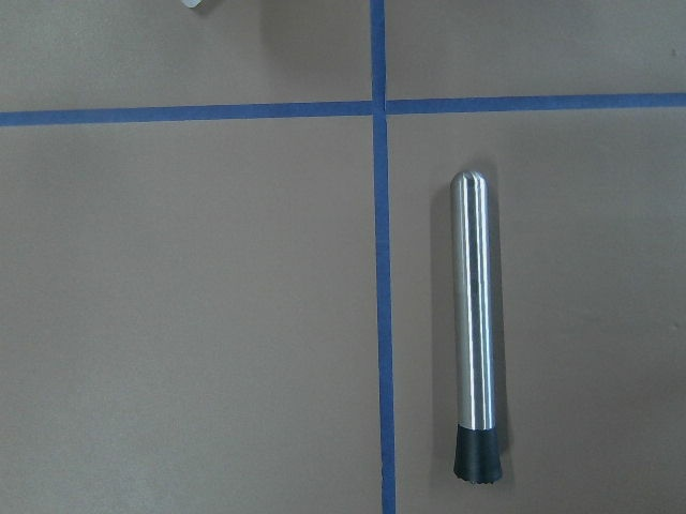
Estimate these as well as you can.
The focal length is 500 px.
point (342, 463) range from camera ... 35.8 cm
point (647, 21) camera distance ... 34.2 cm
point (285, 254) distance from viewpoint ... 35.2 cm
depth reading for point (159, 21) ... 34.5 cm
point (440, 26) depth value ... 34.4 cm
point (440, 26) to point (444, 272) straight line ... 17.1 cm
